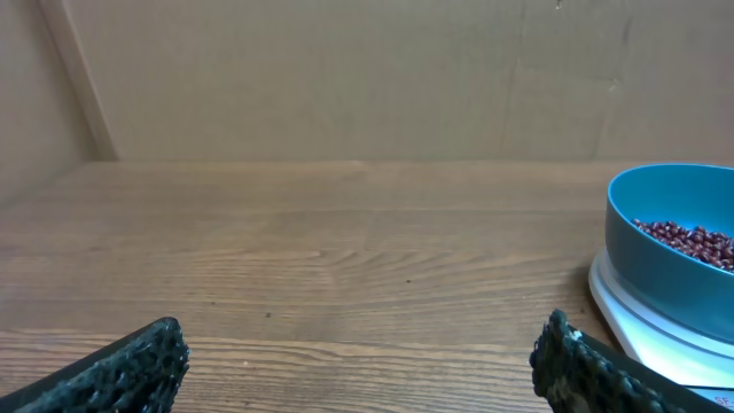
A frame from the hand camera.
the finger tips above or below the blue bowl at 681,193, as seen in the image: below
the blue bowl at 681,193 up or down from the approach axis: down
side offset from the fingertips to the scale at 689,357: right: 21.8 cm
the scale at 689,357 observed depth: 25.0 cm
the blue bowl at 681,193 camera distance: 33.1 cm
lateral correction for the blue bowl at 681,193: right
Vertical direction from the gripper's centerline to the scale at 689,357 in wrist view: down
